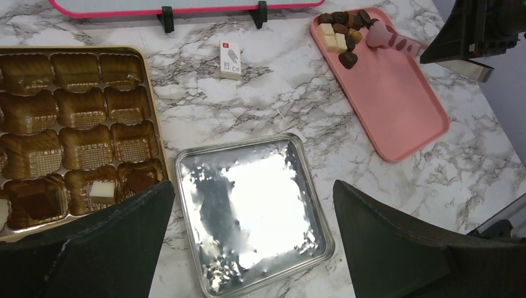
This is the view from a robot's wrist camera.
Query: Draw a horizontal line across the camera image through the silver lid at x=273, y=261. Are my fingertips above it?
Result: Yes.
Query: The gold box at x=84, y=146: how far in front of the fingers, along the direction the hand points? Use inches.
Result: 4.4in in the pointing direction.
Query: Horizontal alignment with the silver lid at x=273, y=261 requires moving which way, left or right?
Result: That's right.
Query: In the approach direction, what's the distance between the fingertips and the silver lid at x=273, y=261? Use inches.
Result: Approx. 1.3in.
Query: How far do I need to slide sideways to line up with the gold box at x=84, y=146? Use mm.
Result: Should be 191mm to the left.
